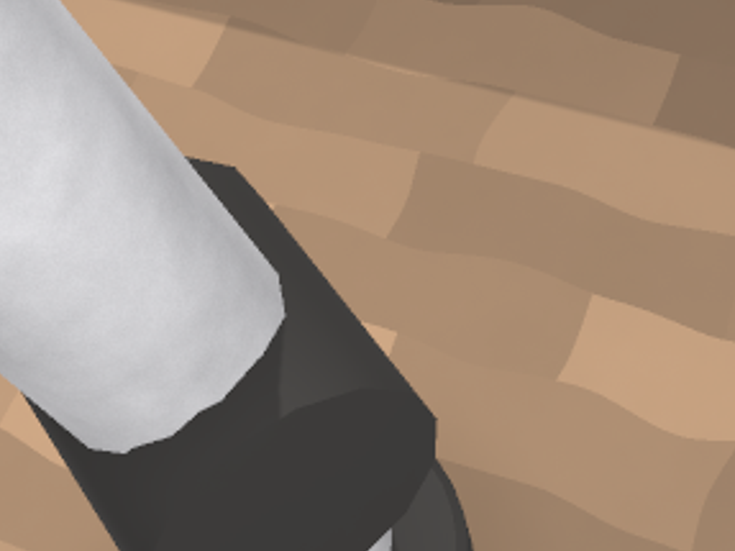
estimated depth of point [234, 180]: 0.611 metres
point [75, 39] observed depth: 0.449 metres
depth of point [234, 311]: 0.525 metres
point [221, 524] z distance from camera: 0.549 metres
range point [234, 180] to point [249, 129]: 0.260 metres
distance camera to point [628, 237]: 0.796 metres
